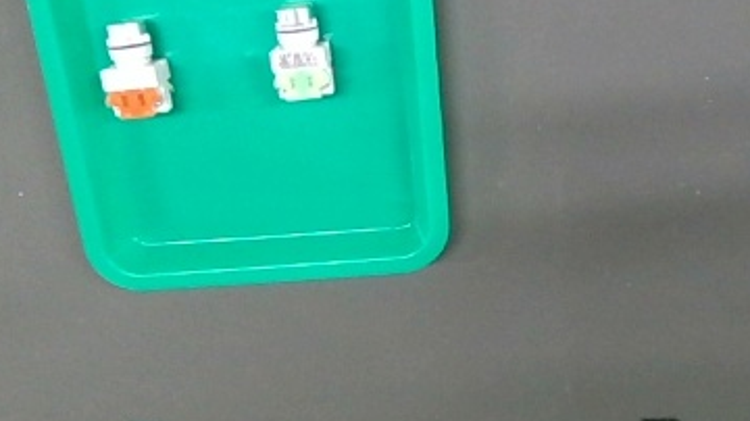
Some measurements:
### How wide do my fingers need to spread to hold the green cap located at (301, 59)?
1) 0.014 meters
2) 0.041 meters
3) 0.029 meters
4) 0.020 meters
2

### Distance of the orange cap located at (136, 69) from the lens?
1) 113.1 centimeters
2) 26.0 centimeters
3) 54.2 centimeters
3

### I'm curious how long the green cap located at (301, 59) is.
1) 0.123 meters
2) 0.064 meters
2

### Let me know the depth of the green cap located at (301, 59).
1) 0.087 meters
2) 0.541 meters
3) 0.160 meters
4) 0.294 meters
2

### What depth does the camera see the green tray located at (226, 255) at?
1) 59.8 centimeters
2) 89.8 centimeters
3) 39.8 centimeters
1

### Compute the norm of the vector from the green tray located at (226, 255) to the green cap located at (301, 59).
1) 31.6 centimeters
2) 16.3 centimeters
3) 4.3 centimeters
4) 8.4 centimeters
2

